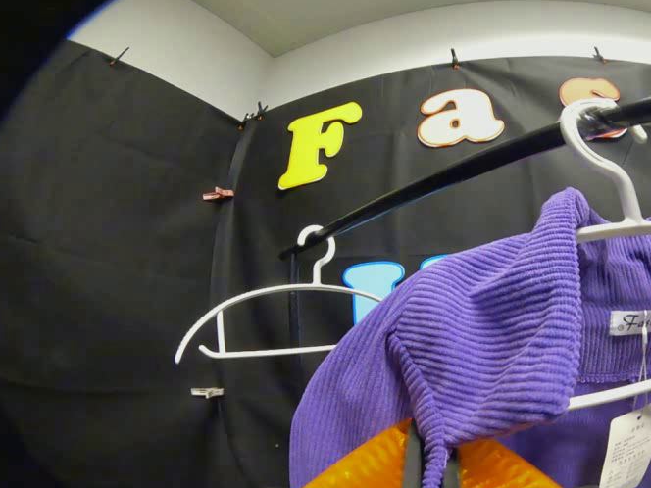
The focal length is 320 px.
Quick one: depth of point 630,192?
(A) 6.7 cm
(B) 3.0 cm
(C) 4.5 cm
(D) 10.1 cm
D
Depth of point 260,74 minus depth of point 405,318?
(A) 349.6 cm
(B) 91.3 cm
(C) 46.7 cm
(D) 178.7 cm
D
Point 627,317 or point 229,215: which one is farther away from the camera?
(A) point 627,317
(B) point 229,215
B
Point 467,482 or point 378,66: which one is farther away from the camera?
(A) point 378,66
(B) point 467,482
A
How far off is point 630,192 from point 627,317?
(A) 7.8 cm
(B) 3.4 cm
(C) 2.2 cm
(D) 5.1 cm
A
